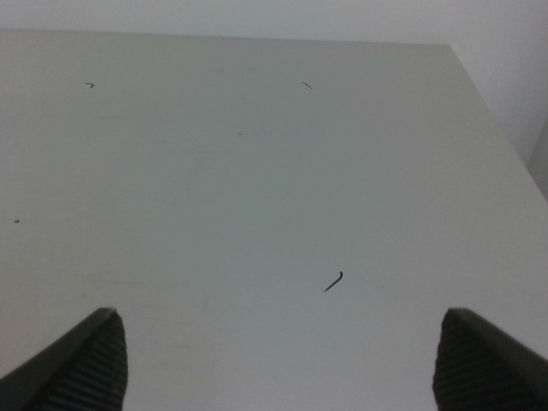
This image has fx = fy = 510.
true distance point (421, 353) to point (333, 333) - 4.6 centimeters
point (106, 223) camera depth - 34.2 centimeters
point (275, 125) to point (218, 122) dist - 5.0 centimeters
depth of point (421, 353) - 27.4 centimeters
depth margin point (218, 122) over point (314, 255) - 12.5 centimeters
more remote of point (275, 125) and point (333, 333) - Point (275, 125)
